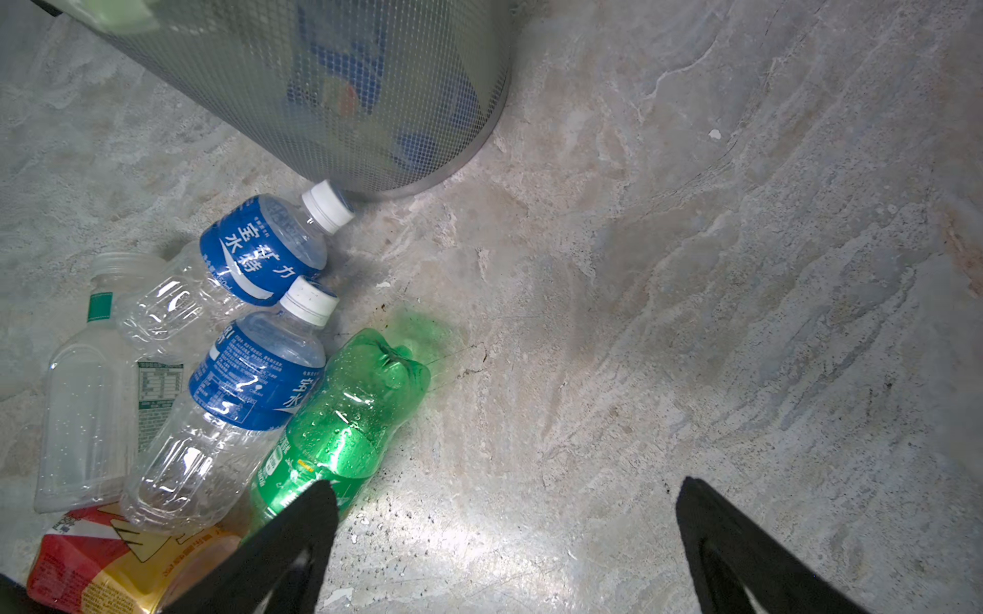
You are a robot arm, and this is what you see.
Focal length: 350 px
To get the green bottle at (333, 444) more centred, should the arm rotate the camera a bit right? no
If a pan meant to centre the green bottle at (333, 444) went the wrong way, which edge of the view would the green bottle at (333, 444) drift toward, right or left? left
